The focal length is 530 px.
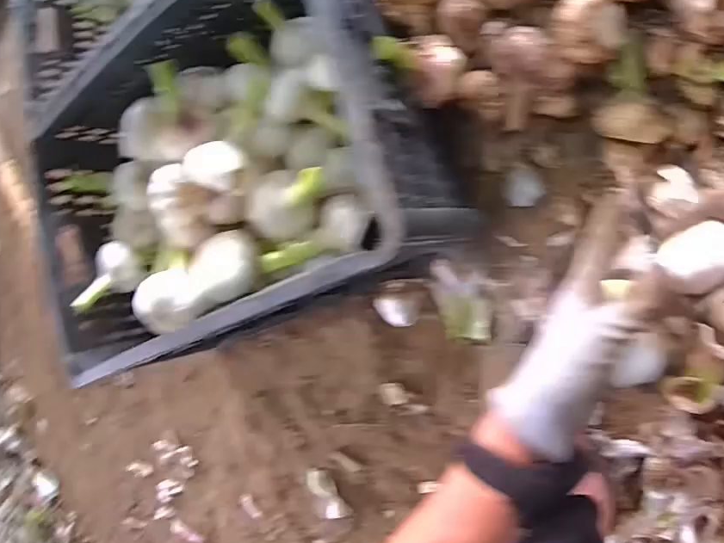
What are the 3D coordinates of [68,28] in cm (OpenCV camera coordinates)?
(-44.6, -32.3, 62.3)

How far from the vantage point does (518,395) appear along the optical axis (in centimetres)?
28.2

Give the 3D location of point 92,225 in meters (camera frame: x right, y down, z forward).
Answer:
(-0.327, -0.046, 0.577)

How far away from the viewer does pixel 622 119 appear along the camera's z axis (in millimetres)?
367

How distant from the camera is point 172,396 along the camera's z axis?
2.479 ft

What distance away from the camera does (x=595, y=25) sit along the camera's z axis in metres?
0.335

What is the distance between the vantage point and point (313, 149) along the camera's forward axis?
1.665 feet

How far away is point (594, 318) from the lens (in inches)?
10.44

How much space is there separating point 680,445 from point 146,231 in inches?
23.60

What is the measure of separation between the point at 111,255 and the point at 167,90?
19.7 cm

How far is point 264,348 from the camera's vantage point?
2.156 feet

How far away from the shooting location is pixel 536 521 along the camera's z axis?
32.3 cm

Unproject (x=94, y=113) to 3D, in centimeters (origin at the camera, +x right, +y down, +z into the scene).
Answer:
(-31.3, -16.4, 52.8)

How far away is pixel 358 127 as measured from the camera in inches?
12.60
